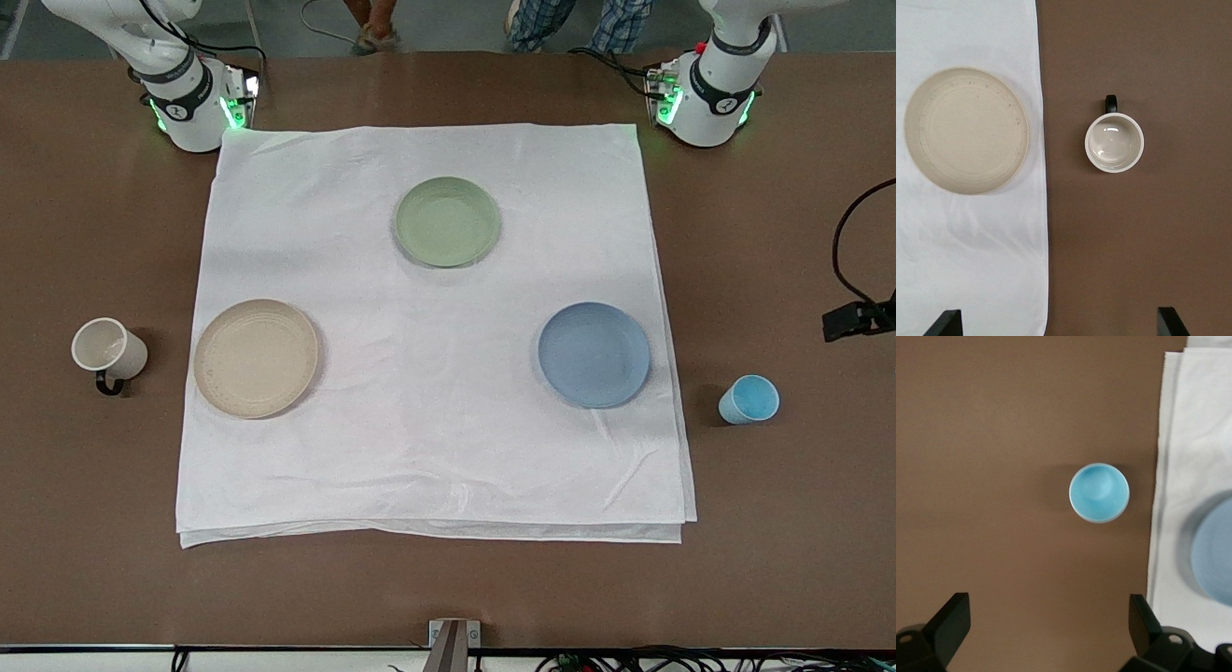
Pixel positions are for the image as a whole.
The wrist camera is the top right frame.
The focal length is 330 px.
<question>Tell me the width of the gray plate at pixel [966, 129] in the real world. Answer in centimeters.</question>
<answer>Probably around 23 cm.</answer>
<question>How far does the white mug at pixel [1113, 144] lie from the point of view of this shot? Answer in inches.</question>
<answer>Looks like 24 in.</answer>
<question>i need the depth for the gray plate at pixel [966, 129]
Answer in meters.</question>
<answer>It's roughly 0.61 m from the lens.</answer>
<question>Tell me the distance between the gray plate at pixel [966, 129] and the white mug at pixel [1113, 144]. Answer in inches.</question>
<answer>~11 in</answer>
